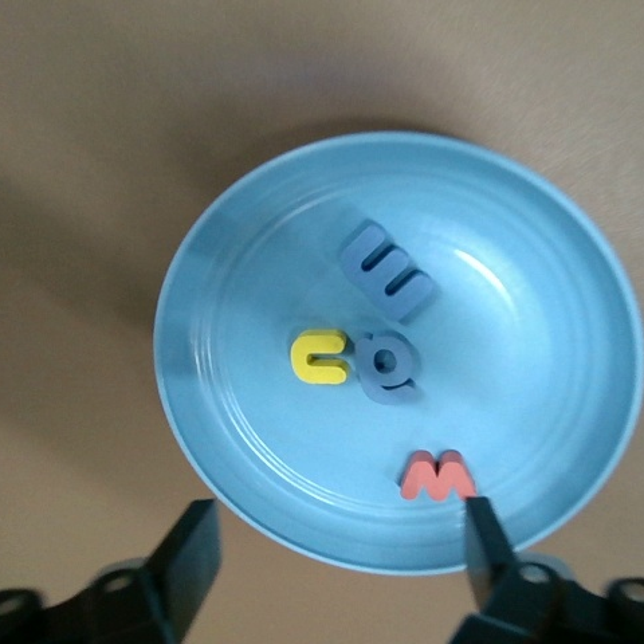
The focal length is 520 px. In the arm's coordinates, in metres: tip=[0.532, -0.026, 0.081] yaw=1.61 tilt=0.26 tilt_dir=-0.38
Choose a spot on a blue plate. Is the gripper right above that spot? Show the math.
Blue plate: at (526, 338)
Going straight down, the gripper lands at: (368, 398)
Offset right in the picture ≈ 0.067 m
Offset up in the picture ≈ 0.030 m
Picture right, in the arm's axes = (cos(yaw), sin(yaw)) = (cos(1.61), sin(1.61)) = (-0.039, 0.999)
Picture up, in the arm's axes = (-sin(yaw), cos(yaw)) = (-0.999, -0.039)
Move = offset right × picture right + offset up × picture up = 0.067 × (-0.039, 0.999) + 0.030 × (-0.999, -0.039) = (-0.033, 0.066) m
New position = tip + move = (0.532, -0.026) + (-0.033, 0.066) = (0.499, 0.040) m
Distance to move = √((-0.033)² + 0.066²) = 0.074 m
Lined up (within 0.02 m)? 0.074 ≥ 0.02, so no
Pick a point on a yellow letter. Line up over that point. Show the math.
Yellow letter: at (311, 369)
Going straight down, the gripper lands at: (368, 398)
Offset right in the picture ≈ -0.023 m
Offset up in the picture ≈ 0.015 m
Picture right, in the arm's axes = (cos(yaw), sin(yaw)) = (cos(1.61), sin(1.61)) = (-0.039, 0.999)
Picture up, in the arm's axes = (-sin(yaw), cos(yaw)) = (-0.999, -0.039)
Move = offset right × picture right + offset up × picture up = -0.023 × (-0.039, 0.999) + 0.015 × (-0.999, -0.039) = (-0.014, -0.024) m
New position = tip + move = (0.532, -0.026) + (-0.014, -0.024) = (0.518, -0.050) m
Distance to move = √((-0.014)² + (-0.024)²) = 0.028 m
Already lined up (within 0.02 m)? 0.028 ≥ 0.02, so no
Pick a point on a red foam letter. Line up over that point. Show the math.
Red foam letter: at (421, 475)
Going straight down, the gripper lands at: (368, 398)
Offset right in the picture ≈ 0.025 m
Offset up in the picture ≈ -0.039 m
Picture right, in the arm's axes = (cos(yaw), sin(yaw)) = (cos(1.61), sin(1.61)) = (-0.039, 0.999)
Picture up, in the arm's axes = (-sin(yaw), cos(yaw)) = (-0.999, -0.039)
Move = offset right × picture right + offset up × picture up = 0.025 × (-0.039, 0.999) + (-0.039) × (-0.999, -0.039) = (0.038, 0.026) m
New position = tip + move = (0.532, -0.026) + (0.038, 0.026) = (0.570, 0.000) m
Distance to move = √(0.038² + 0.026²) = 0.046 m
Already lined up (within 0.02 m)? 0.046 ≥ 0.02, so no
